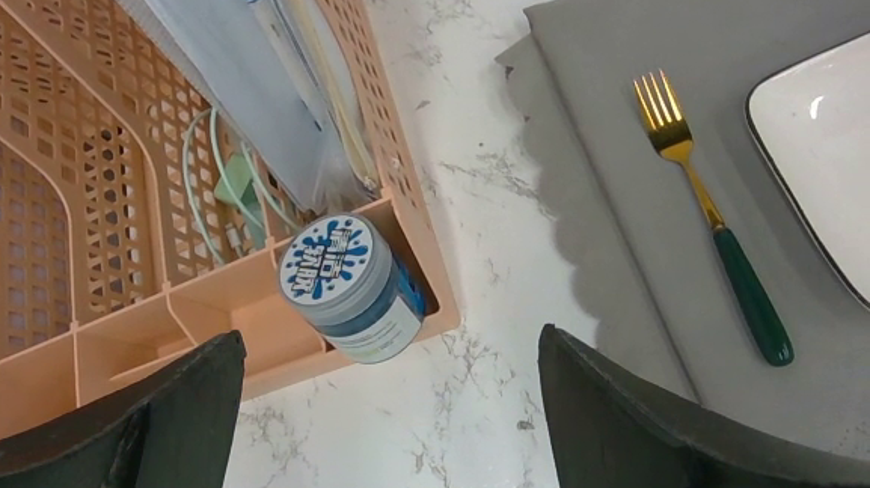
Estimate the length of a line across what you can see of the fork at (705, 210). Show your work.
True size: about 19.8 cm
Edges: (643, 75), (778, 365)
Size in the image = sqrt((778 - 643)^2 + (365 - 75)^2) = 320 px
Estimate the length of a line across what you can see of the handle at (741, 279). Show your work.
True size: about 8.3 cm
Edges: (717, 230), (785, 365)
Size in the image = sqrt((785 - 717)^2 + (365 - 230)^2) = 151 px
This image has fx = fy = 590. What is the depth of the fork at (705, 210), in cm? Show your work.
Depth = focal length * true size / size in the image = 590 * 19.8 / 320 = 36.5 cm
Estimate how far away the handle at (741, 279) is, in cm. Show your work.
Depth = focal length * true size / size in the image = 590 * 8.3 / 151 = 32.4 cm
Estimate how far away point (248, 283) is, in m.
0.398
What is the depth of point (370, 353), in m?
0.347
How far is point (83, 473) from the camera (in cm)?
7.4
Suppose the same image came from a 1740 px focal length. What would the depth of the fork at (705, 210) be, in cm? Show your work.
Depth = focal length * true size / size in the image = 1740 * 19.8 / 320 = 107.7 cm
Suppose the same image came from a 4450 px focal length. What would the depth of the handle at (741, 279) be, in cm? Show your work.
Depth = focal length * true size / size in the image = 4450 * 8.3 / 151 = 244.6 cm
